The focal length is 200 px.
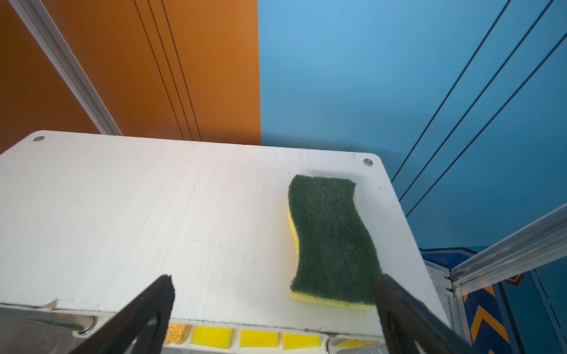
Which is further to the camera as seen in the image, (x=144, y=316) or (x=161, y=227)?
(x=161, y=227)

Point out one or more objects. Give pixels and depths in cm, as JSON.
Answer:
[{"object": "green-topped sponge", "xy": [333, 242], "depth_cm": 16.9}]

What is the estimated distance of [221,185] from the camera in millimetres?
236

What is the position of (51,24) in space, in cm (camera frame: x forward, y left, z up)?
(51.8, 59.0, 36.0)

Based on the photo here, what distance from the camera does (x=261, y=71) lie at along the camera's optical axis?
39.5cm

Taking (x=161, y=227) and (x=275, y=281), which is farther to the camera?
(x=161, y=227)

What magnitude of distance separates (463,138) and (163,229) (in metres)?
0.464

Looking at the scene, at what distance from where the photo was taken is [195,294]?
161mm

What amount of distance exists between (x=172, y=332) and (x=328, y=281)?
34.7 cm

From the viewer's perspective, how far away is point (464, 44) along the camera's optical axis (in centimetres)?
26.6

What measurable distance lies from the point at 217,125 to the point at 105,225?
383 millimetres

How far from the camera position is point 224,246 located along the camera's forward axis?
0.188 meters

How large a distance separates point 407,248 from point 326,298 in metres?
0.103

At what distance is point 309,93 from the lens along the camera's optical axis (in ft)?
1.269

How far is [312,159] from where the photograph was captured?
272 mm

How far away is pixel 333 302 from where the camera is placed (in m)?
0.150

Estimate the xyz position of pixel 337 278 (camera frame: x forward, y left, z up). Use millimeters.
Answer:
(151, -46, -76)

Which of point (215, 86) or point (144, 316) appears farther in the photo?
point (215, 86)
